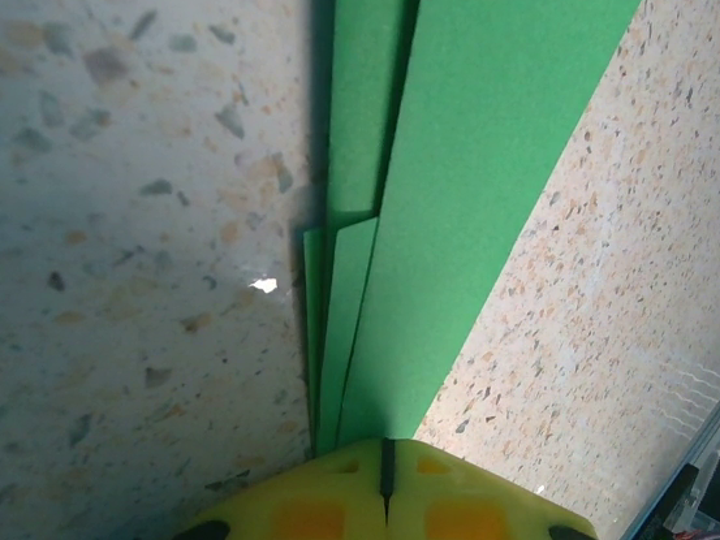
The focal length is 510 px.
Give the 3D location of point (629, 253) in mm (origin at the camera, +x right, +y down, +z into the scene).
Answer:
(80, -5, 147)

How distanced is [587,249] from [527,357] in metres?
0.032

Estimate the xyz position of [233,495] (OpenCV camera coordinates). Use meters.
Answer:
(-0.018, 0.033, 0.073)

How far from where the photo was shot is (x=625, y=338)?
0.176 meters

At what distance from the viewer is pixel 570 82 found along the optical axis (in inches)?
2.91

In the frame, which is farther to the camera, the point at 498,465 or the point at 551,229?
the point at 498,465

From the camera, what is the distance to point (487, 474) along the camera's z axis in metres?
0.074

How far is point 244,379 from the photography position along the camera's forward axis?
0.220ft

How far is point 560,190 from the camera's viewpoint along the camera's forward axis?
10.7cm

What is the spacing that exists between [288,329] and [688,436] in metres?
0.421

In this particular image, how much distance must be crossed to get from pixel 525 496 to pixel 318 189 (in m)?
0.050

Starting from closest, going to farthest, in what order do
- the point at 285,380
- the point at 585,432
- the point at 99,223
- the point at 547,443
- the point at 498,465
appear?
the point at 99,223
the point at 285,380
the point at 498,465
the point at 547,443
the point at 585,432

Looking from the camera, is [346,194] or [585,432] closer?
[346,194]

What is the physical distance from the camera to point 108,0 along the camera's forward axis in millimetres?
44

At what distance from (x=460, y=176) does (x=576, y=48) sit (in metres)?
0.025

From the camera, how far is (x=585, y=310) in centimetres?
14.0

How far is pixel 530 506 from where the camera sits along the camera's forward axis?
0.064 meters

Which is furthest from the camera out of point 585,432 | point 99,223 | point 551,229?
point 585,432

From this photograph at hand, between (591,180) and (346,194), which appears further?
(591,180)

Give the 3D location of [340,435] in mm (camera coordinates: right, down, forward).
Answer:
(-3, 27, 82)

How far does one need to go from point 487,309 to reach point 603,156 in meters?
0.047

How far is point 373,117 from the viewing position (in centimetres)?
6.0

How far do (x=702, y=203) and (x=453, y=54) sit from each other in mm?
168
